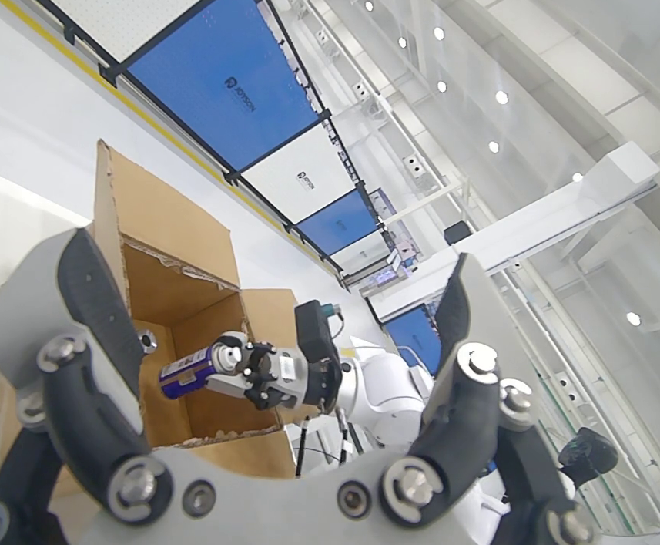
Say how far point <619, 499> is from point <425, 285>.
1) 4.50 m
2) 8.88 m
1)
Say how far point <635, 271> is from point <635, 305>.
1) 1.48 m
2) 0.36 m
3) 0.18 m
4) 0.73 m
4)
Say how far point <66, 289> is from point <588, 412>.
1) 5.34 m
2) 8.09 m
2)
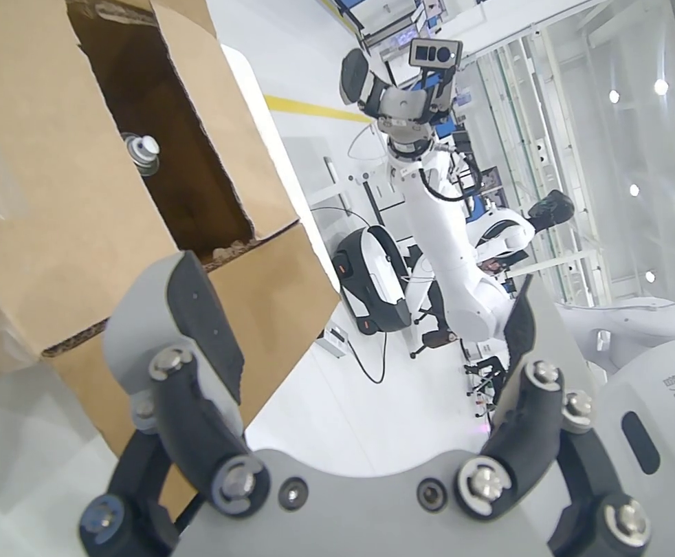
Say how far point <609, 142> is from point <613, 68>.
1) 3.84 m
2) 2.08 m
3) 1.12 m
3)
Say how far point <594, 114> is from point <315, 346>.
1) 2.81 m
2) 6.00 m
2)
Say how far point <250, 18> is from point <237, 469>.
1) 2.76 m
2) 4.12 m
1)
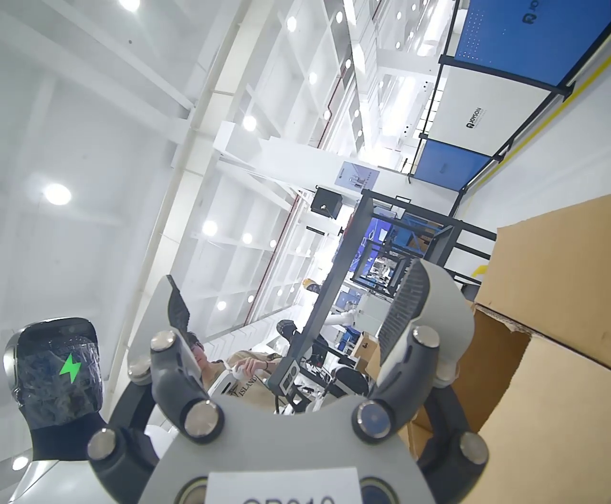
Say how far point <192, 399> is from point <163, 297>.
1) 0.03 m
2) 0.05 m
2)
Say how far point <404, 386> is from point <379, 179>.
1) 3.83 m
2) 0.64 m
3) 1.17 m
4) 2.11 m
1)
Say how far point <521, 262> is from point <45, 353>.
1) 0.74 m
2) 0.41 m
1)
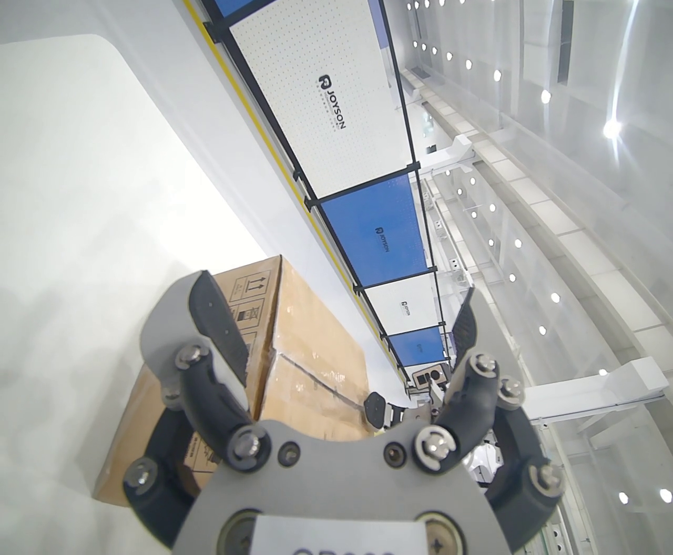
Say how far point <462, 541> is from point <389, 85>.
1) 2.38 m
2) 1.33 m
1)
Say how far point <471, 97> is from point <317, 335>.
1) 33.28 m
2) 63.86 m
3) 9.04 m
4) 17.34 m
3)
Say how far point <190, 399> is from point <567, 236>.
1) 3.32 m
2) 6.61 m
2)
